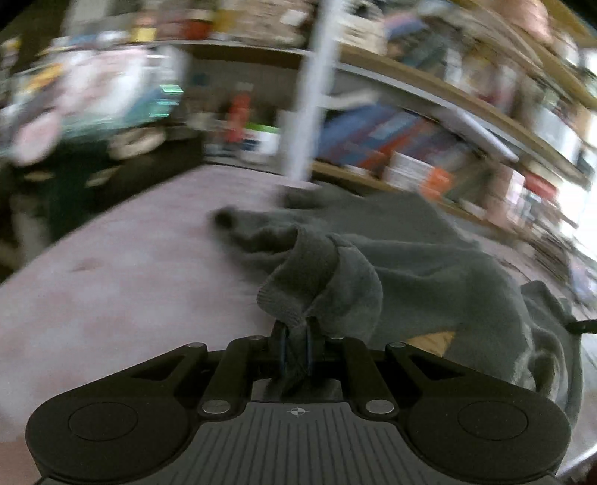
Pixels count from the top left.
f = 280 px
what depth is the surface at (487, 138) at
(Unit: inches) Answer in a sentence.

Relative to the camera, the surface at (487, 138) sits at a depth of 19.7 in.

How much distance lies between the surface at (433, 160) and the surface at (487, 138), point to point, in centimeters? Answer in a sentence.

The surface at (433, 160) and the surface at (487, 138) are 16.2 cm apart.

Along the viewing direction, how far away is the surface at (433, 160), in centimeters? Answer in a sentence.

The range from the camera to the surface at (433, 160) is 62.6 cm.

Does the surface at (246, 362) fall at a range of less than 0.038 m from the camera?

No

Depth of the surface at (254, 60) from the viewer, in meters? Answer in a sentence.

The camera sees the surface at (254, 60) at a depth of 0.661 m.

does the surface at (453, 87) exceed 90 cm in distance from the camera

No

